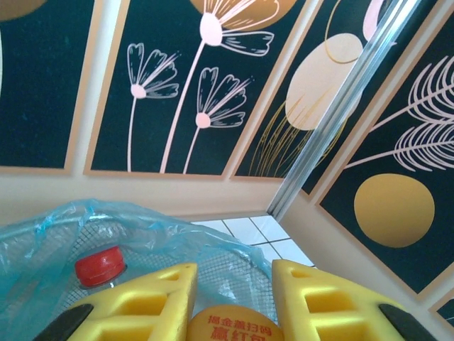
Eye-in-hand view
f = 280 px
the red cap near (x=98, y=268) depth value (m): 0.19
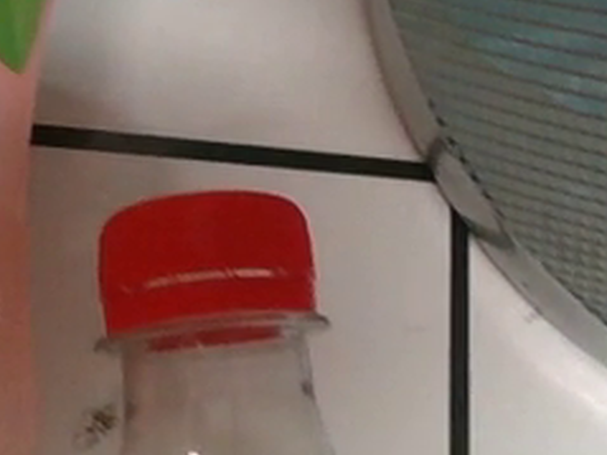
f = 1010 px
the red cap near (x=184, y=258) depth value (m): 0.13
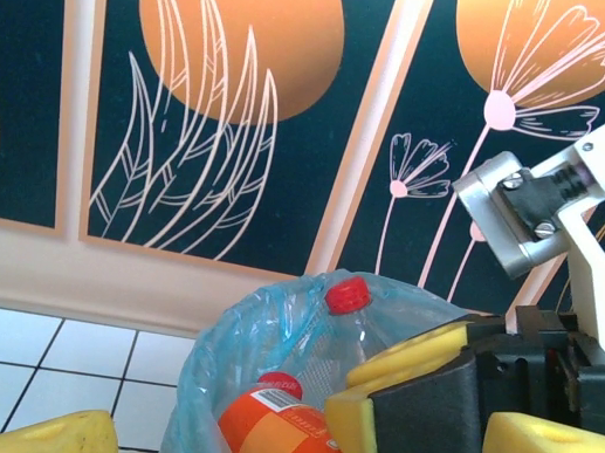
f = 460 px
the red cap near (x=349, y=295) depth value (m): 0.31
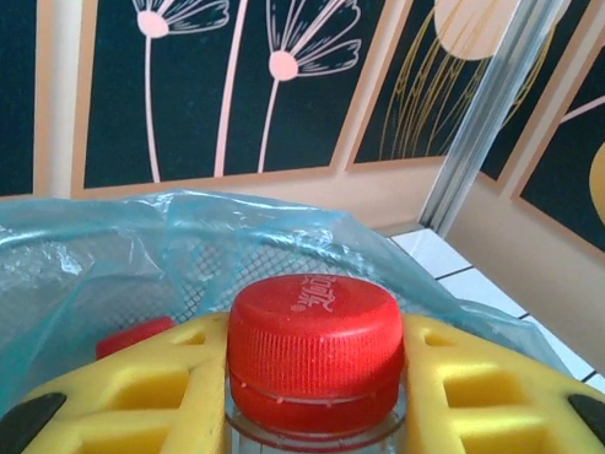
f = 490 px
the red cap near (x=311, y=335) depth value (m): 0.07
